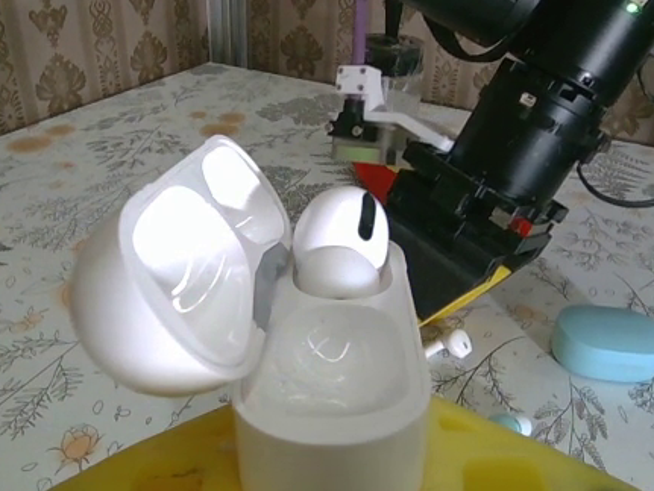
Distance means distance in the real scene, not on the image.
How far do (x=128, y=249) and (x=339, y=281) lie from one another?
1.23 inches

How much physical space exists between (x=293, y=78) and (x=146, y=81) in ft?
0.695

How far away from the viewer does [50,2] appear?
601mm

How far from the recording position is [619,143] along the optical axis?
628 millimetres

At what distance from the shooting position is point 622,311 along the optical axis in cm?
33.3

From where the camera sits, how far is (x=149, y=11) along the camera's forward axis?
729 mm

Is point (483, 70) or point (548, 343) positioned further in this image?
point (483, 70)

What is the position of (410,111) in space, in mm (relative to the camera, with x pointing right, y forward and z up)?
(78, 548, 126)

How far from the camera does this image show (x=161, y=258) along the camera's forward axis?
2.76 inches

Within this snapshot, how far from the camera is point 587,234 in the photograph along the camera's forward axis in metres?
0.458

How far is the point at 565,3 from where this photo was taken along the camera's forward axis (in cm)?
25.7

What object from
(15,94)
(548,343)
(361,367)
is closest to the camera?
(361,367)

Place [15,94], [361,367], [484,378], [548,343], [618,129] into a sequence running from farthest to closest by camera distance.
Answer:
1. [618,129]
2. [15,94]
3. [548,343]
4. [484,378]
5. [361,367]

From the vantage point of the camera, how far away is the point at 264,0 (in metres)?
0.818

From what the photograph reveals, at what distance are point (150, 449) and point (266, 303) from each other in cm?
2.4

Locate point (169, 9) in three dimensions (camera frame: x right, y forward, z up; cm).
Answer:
(-20.7, 75.9, 31.0)

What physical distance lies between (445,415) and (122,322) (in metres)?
0.047

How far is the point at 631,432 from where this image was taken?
0.293 m

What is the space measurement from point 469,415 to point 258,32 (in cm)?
84.0

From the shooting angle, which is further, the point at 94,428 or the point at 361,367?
the point at 94,428

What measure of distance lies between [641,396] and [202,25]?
732mm

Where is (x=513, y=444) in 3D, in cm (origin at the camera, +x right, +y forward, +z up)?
(2.4, 7.7, -2.6)

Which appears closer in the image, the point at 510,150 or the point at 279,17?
the point at 510,150
